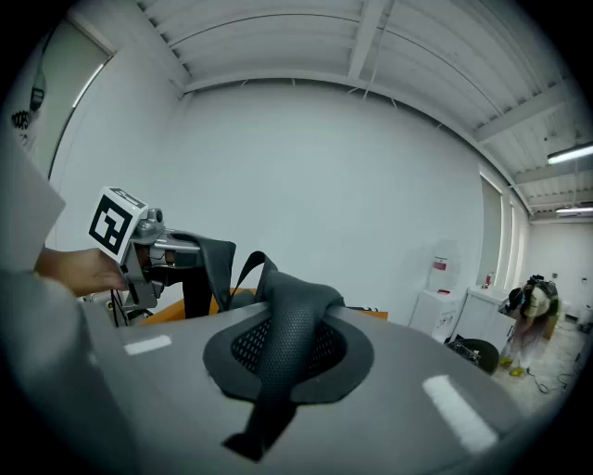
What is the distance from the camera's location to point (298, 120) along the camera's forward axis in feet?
3.543

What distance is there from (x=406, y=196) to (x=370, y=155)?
489 millimetres

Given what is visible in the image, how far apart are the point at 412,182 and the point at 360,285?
1.065 metres

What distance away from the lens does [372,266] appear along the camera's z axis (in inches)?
41.93

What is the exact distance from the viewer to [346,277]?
42.30 inches

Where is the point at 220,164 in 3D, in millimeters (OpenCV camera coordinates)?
(-697, -641, 1108)

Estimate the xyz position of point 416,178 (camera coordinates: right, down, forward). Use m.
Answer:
(1.143, -0.536, 1.038)

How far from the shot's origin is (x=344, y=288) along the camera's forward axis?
1076mm

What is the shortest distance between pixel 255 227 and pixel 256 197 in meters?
0.251

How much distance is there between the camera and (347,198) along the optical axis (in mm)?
1071

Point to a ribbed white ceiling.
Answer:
(371, 56)

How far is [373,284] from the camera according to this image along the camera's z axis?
106.4 cm

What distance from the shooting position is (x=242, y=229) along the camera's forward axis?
43.54 inches

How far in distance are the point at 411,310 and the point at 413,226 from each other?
817 mm

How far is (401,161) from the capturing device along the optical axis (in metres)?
1.045
